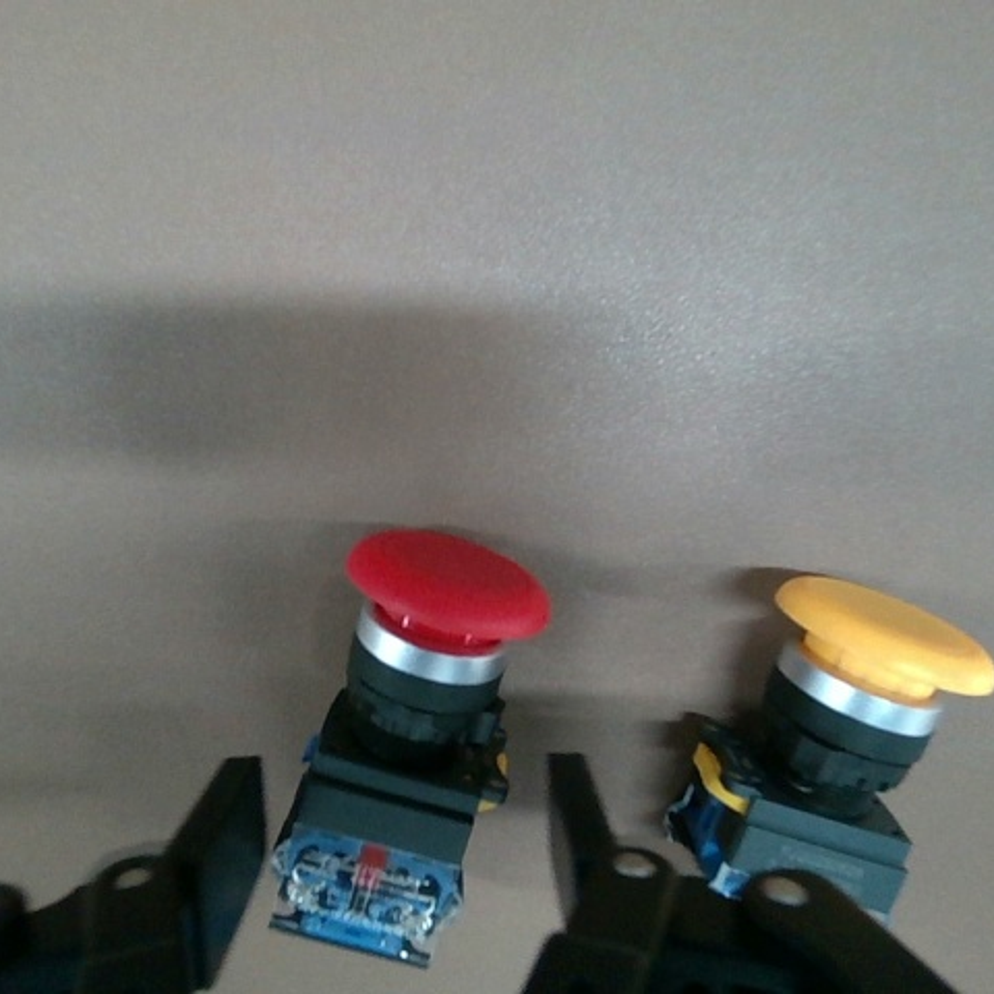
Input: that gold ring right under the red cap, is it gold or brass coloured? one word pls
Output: Silver
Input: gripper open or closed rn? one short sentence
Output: The gripper is open.
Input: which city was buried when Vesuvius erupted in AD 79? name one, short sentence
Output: Pompeii was buried by the eruption.
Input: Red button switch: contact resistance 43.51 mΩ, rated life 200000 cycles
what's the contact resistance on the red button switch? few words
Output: 43.51 mΩ
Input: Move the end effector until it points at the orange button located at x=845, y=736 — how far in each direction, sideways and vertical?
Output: It needs 8.1 centimetres to the right and 1.9 centimetres up.
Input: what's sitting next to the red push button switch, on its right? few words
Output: A yellow push button switch
